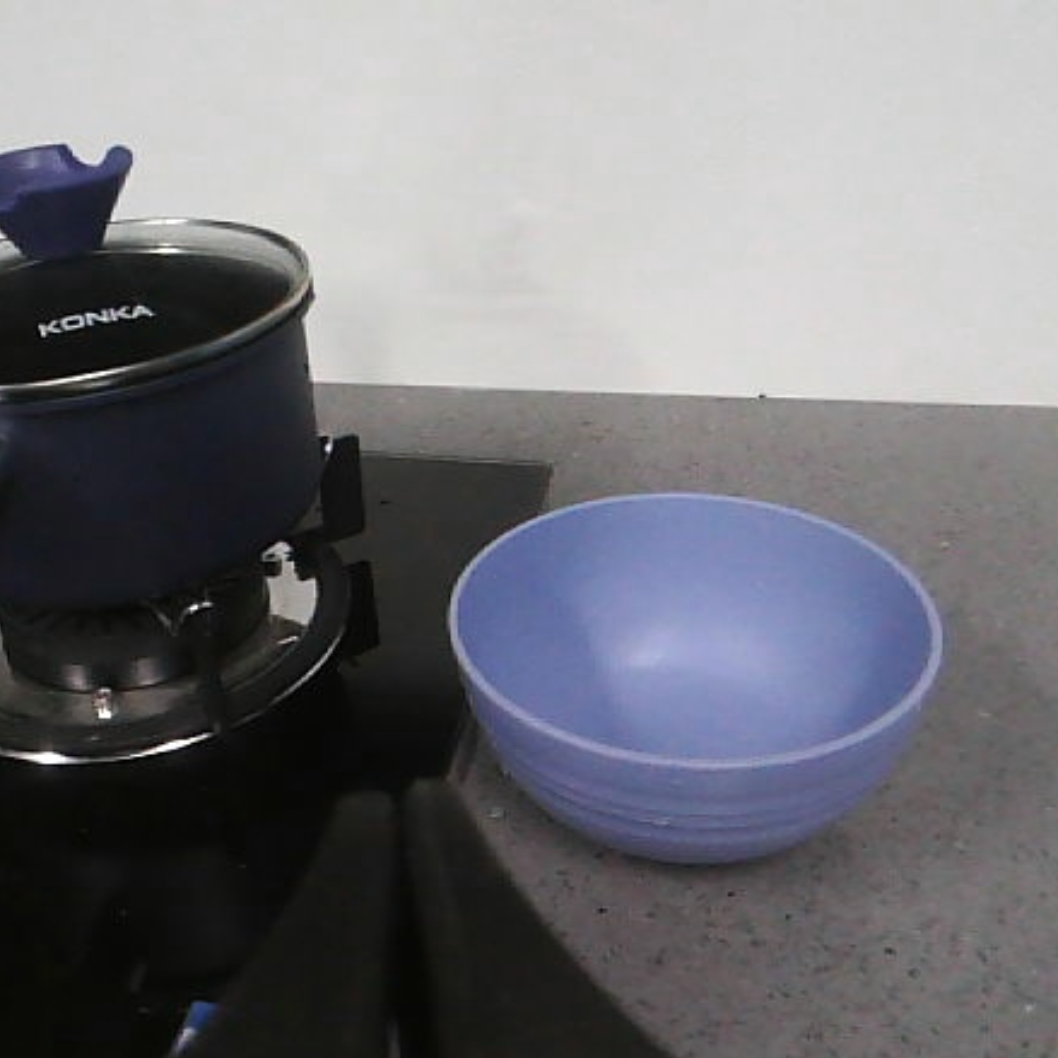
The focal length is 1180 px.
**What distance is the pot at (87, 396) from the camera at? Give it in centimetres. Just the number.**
36.6

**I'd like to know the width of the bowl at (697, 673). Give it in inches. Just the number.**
5.2

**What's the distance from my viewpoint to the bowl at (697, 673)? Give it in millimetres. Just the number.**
436

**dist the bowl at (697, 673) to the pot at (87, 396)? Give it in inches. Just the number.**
9.3

